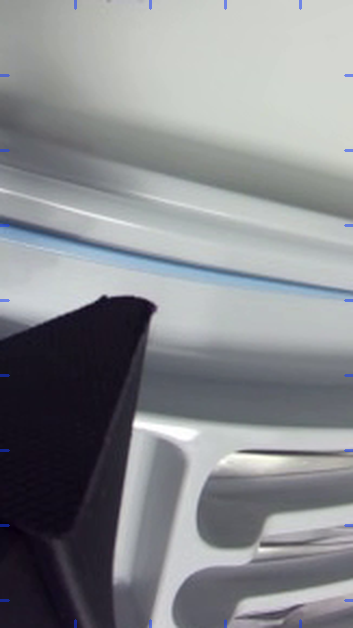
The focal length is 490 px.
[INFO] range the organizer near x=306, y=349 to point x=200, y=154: 11 cm
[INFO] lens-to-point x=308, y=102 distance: 20 cm
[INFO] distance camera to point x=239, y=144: 20 cm
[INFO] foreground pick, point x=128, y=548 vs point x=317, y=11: point x=317, y=11
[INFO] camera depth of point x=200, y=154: 20 cm
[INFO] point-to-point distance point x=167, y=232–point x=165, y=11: 9 cm
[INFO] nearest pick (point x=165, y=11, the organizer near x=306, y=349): point x=165, y=11
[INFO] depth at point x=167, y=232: 20 cm
